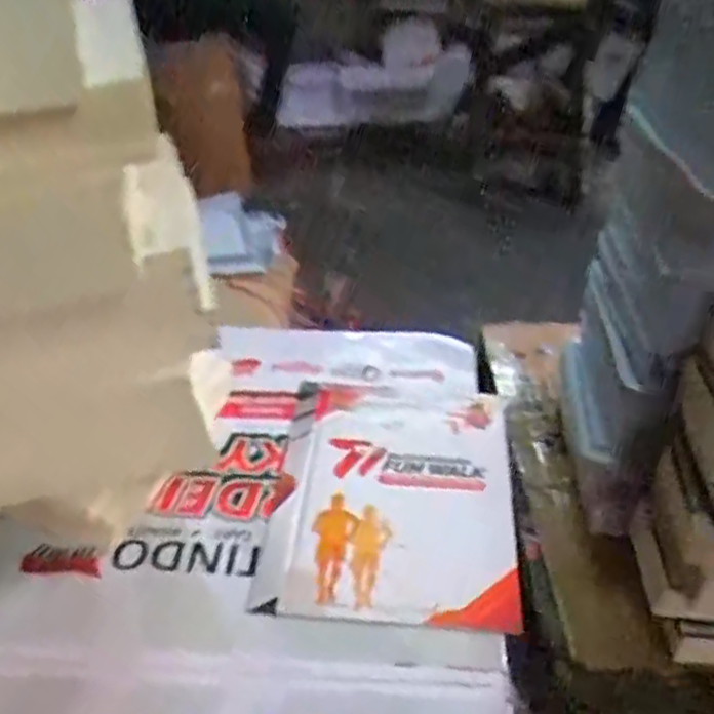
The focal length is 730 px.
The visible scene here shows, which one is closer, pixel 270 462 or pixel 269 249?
pixel 270 462

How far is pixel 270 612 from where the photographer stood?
17.80 inches

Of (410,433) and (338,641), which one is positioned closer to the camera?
(338,641)

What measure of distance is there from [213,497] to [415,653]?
0.180 m

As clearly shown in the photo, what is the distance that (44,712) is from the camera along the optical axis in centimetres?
40.3

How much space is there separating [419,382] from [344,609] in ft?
0.706

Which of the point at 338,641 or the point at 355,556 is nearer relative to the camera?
the point at 338,641

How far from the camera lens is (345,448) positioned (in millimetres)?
558

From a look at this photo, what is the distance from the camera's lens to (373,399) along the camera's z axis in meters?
0.594

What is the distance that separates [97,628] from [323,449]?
7.90 inches

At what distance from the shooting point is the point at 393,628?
440 millimetres

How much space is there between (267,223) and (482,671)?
1785 millimetres

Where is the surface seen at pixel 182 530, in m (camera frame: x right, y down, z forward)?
(-0.119, 0.119, 0.501)

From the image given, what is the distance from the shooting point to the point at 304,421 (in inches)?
22.83

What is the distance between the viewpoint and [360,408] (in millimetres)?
587

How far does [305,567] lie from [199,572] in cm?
6.8

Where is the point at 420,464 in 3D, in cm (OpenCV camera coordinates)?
(4.6, 7.9, 53.8)

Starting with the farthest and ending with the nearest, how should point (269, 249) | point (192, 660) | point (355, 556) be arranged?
1. point (269, 249)
2. point (355, 556)
3. point (192, 660)

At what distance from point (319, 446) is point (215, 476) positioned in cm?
8.2

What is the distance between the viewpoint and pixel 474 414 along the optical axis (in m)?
0.581

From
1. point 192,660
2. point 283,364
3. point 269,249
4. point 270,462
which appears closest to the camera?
point 192,660

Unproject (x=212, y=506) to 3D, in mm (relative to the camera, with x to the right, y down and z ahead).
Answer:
(-101, 105, 517)

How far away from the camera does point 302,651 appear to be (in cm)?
43.1
